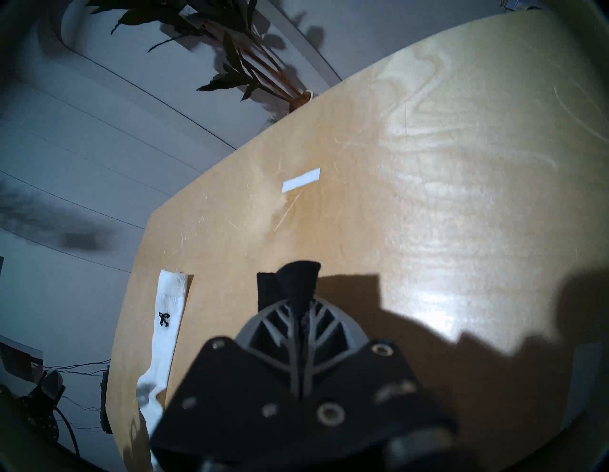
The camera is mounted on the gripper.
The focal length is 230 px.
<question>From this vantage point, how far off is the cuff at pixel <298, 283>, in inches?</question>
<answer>4.5in</answer>
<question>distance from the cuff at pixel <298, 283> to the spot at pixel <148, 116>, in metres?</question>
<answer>2.318m</answer>
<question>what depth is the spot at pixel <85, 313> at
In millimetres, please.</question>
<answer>1504mm</answer>
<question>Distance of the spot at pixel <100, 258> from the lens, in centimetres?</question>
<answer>166.1cm</answer>
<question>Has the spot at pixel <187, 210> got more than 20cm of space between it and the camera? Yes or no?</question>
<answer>yes</answer>
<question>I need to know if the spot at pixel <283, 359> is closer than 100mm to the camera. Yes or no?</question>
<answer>yes</answer>
